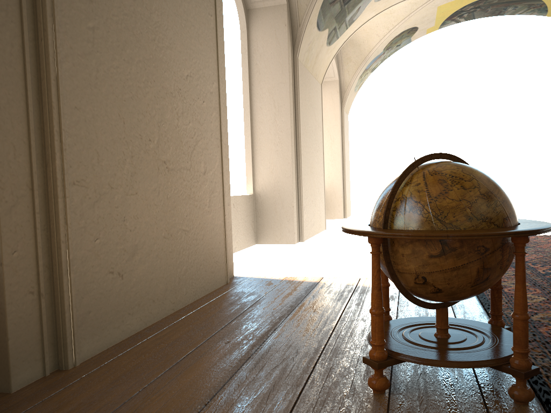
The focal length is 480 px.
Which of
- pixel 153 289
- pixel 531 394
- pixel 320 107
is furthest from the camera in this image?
pixel 320 107

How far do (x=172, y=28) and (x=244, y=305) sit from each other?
3057mm

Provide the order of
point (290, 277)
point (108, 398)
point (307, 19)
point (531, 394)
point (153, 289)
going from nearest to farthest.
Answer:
1. point (531, 394)
2. point (108, 398)
3. point (153, 289)
4. point (290, 277)
5. point (307, 19)

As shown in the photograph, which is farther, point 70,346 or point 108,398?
point 70,346

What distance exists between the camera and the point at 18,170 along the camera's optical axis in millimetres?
3146

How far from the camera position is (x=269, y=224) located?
10.7 metres

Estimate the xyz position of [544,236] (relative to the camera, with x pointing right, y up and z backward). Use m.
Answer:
(5.70, -0.44, -10.10)

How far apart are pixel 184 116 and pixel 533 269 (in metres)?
5.05

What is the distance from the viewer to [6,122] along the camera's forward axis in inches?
120

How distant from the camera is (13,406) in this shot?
2.86 metres

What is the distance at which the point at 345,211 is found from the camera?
1855cm

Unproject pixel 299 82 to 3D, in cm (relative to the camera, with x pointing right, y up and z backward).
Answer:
(55, 307, -1096)

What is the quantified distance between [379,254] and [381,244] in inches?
5.5

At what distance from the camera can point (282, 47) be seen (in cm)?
1041

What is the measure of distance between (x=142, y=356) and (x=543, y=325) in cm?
329

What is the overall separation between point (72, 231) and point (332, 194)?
15.2m

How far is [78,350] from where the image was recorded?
3520 millimetres

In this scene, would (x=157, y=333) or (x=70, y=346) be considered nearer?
(x=70, y=346)

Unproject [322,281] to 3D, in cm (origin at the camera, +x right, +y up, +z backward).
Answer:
(62, -87, -632)

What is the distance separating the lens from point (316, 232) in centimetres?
1263

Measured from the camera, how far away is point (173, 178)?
5.02 metres

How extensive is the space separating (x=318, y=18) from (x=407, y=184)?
30.3 feet

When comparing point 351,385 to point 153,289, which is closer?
point 351,385
